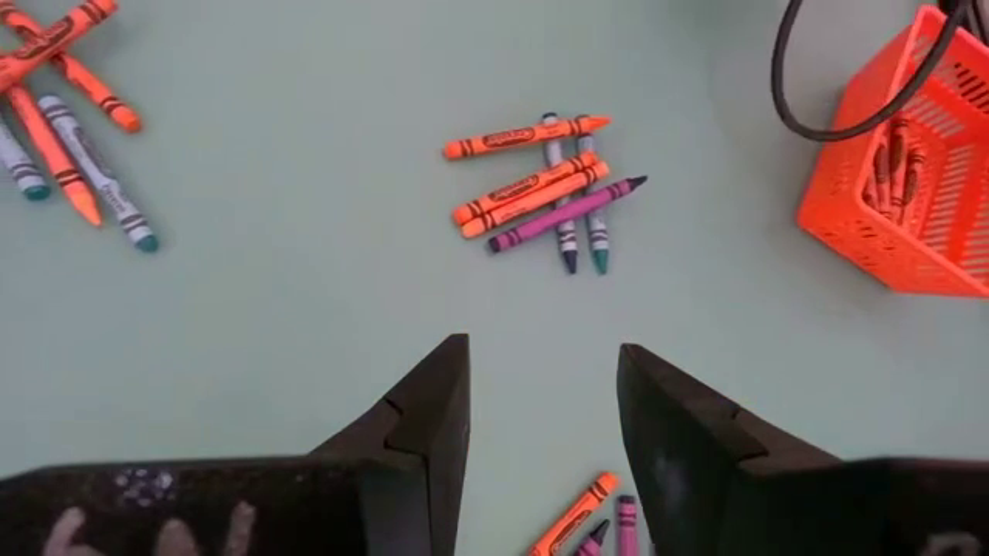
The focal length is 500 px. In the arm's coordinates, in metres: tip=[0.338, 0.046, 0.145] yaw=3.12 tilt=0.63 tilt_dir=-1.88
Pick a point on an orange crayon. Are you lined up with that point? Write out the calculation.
Orange crayon: pixel (558, 190)
Where the gripper would land, going straight down: (460, 388)
Offset right in the picture ≈ 0.049 m
Offset up in the picture ≈ 0.104 m
Picture right, in the arm's axes = (cos(yaw), sin(yaw)) = (cos(3.12), sin(3.12)) = (-1.000, 0.022)
Picture up, in the arm's axes = (-sin(yaw), cos(yaw)) = (-0.022, -1.000)
Move = offset right × picture right + offset up × picture up = 0.049 × (-1.000, 0.022) + 0.104 × (-0.022, -1.000) = (-0.051, -0.103) m
New position = tip + move = (0.338, 0.046) + (-0.051, -0.103) = (0.287, -0.057) m
Distance to move = √((-0.051)² + (-0.103)²) = 0.115 m
Lined up (within 0.02 m)? 0.115 ≥ 0.02, so no
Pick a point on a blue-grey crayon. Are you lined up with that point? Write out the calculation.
Blue-grey crayon: pixel (553, 145)
Where the gripper would land, going straight down: (460, 388)
Offset right in the picture ≈ 0.048 m
Offset up in the picture ≈ 0.132 m
Picture right, in the arm's axes = (cos(yaw), sin(yaw)) = (cos(3.12), sin(3.12)) = (-1.000, 0.022)
Picture up, in the arm's axes = (-sin(yaw), cos(yaw)) = (-0.022, -1.000)
Move = offset right × picture right + offset up × picture up = 0.048 × (-1.000, 0.022) + 0.132 × (-0.022, -1.000) = (-0.051, -0.131) m
New position = tip + move = (0.338, 0.046) + (-0.051, -0.131) = (0.287, -0.085) m
Distance to move = √((-0.051)² + (-0.131)²) = 0.141 m
Lined up (within 0.02 m)? 0.141 ≥ 0.02, so no
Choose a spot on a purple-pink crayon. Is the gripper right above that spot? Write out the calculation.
Purple-pink crayon: pixel (606, 195)
Where the gripper would land, going straight down: (460, 388)
Offset right in the picture ≈ 0.075 m
Offset up in the picture ≈ 0.103 m
Picture right, in the arm's axes = (cos(yaw), sin(yaw)) = (cos(3.12), sin(3.12)) = (-1.000, 0.022)
Picture up, in the arm's axes = (-sin(yaw), cos(yaw)) = (-0.022, -1.000)
Move = offset right × picture right + offset up × picture up = 0.075 × (-1.000, 0.022) + 0.103 × (-0.022, -1.000) = (-0.077, -0.101) m
New position = tip + move = (0.338, 0.046) + (-0.077, -0.101) = (0.261, -0.055) m
Distance to move = √((-0.077)² + (-0.101)²) = 0.127 m
Lined up (within 0.02 m)? 0.127 ≥ 0.02, so no
